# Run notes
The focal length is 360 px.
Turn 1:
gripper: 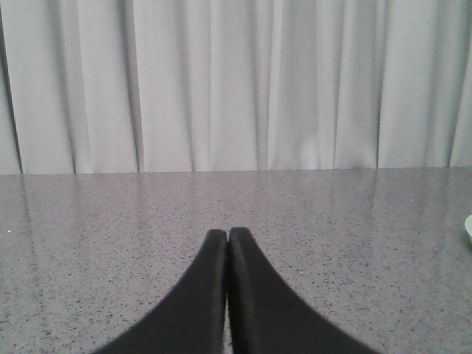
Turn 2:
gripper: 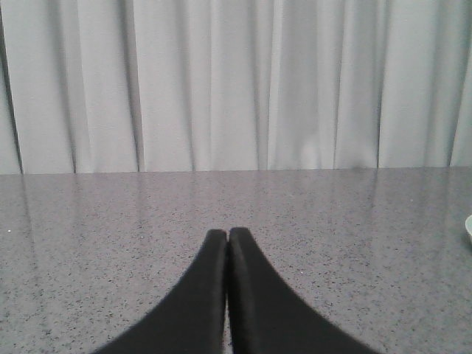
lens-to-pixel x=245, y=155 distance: 0.767 m
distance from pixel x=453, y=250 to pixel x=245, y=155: 0.425 m
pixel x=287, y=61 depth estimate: 0.720 m
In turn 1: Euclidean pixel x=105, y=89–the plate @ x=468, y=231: 0.639 m
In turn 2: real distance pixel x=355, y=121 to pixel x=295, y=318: 0.737 m
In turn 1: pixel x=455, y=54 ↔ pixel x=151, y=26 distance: 0.604 m
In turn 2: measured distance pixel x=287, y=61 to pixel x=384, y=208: 0.337 m
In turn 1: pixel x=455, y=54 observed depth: 0.735 m
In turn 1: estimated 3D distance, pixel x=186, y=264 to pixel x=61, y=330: 0.137 m
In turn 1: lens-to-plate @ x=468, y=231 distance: 0.440 m
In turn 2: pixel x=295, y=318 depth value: 0.066 m
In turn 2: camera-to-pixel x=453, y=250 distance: 0.422 m
